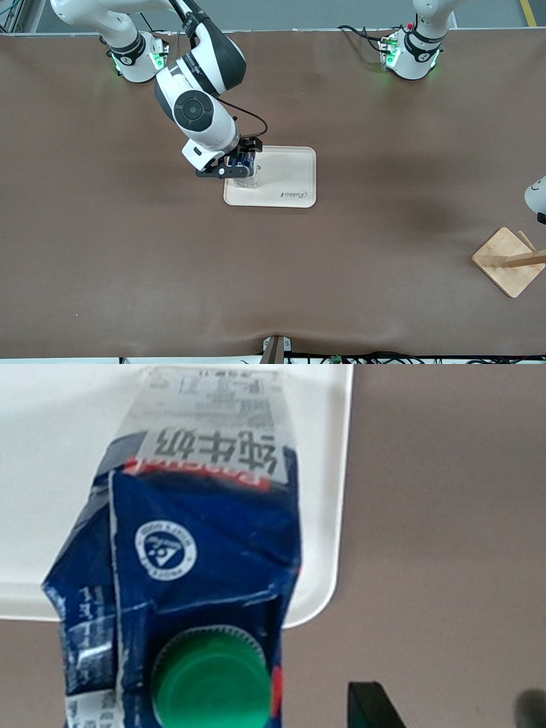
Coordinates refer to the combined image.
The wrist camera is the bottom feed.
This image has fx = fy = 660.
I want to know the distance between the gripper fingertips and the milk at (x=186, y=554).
About 36 mm

